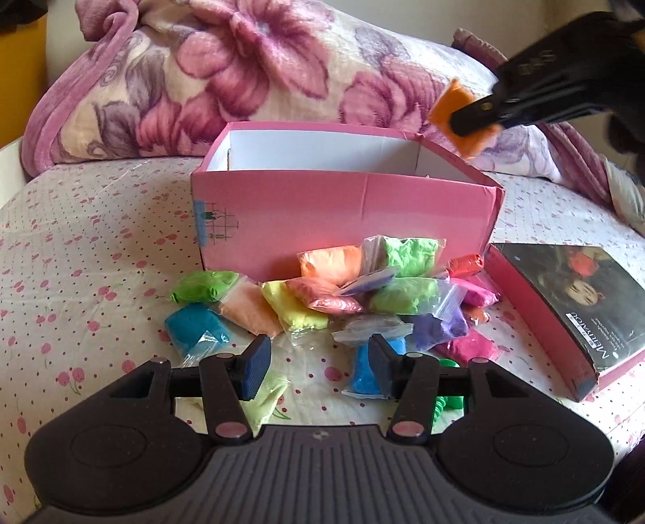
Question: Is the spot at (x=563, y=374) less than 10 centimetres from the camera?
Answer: nope

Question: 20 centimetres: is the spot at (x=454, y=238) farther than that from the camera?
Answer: yep

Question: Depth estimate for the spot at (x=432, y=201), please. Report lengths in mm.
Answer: 239

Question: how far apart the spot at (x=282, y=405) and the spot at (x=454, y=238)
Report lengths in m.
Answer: 0.211

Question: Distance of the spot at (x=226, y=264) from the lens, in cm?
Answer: 24.8

